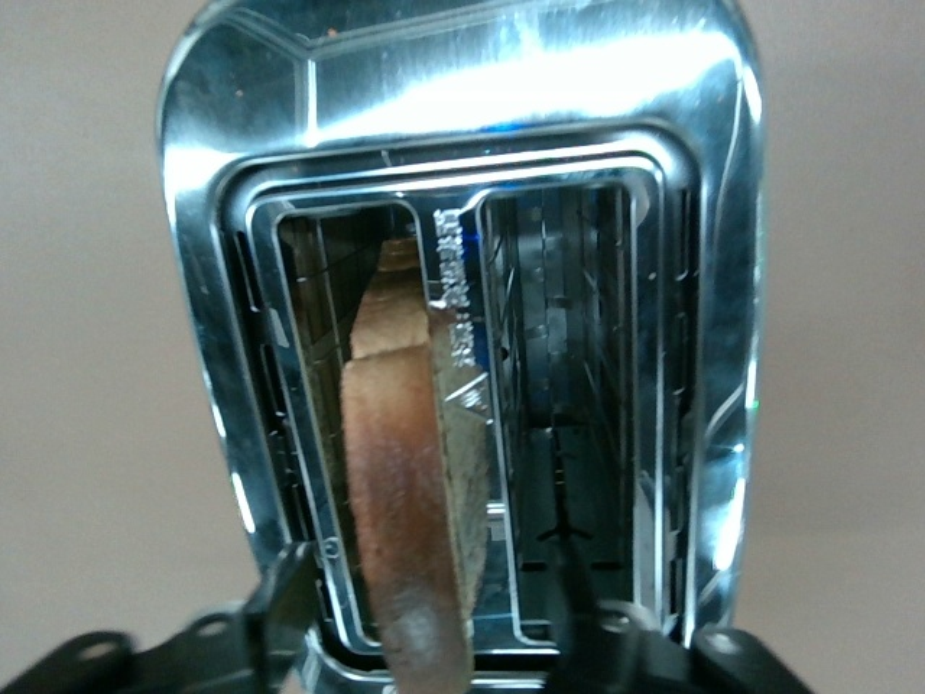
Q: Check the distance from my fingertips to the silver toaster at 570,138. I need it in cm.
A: 12.2 centimetres
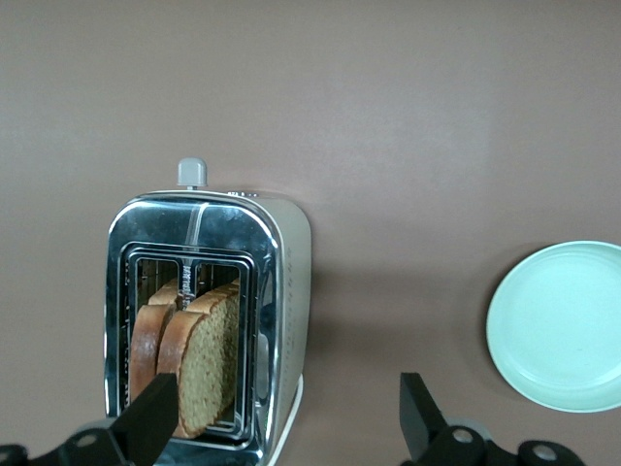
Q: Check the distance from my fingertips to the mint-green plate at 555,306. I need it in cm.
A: 40.1 centimetres
